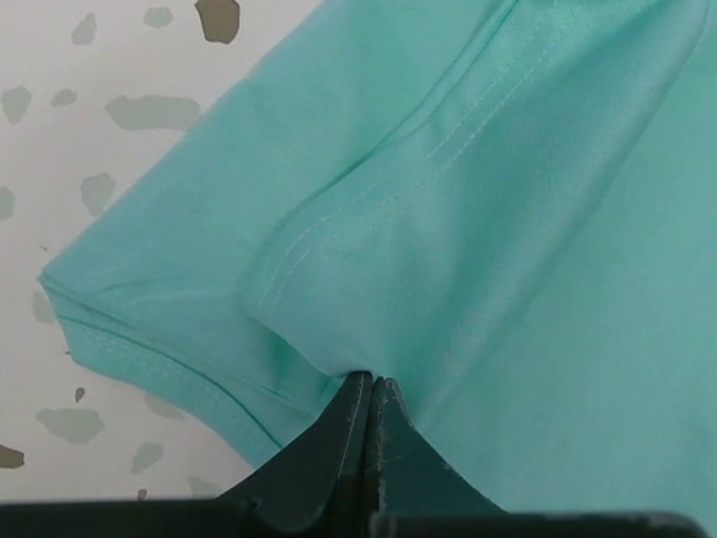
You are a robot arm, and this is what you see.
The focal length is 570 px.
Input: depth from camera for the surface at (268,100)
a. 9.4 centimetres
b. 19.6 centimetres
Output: b. 19.6 centimetres
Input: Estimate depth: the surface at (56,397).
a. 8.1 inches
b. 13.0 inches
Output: a. 8.1 inches
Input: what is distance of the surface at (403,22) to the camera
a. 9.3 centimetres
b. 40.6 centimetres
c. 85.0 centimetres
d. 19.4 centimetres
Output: d. 19.4 centimetres
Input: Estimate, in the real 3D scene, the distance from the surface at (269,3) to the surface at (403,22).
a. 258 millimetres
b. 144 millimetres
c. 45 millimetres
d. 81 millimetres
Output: c. 45 millimetres
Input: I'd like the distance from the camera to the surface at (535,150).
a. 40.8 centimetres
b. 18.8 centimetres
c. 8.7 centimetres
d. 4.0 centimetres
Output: b. 18.8 centimetres
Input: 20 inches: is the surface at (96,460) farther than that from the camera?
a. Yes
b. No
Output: b. No
